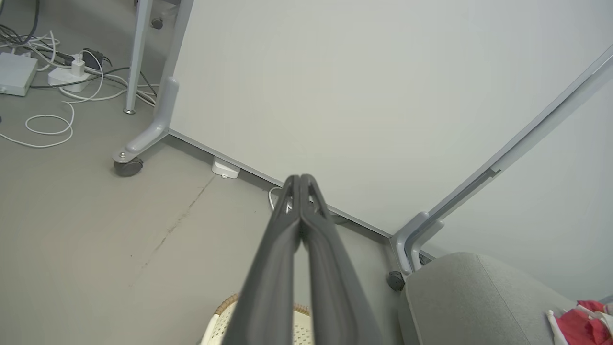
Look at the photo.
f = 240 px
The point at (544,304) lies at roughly 499 mm from the camera.
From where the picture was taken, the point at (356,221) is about 916 mm away.
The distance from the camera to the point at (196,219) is 655 mm.
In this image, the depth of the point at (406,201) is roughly 852 mm.
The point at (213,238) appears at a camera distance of 638 mm.
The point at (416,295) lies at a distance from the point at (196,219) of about 649 mm.
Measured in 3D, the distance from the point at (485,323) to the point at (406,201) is 435 mm.
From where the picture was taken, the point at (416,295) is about 640 mm away.
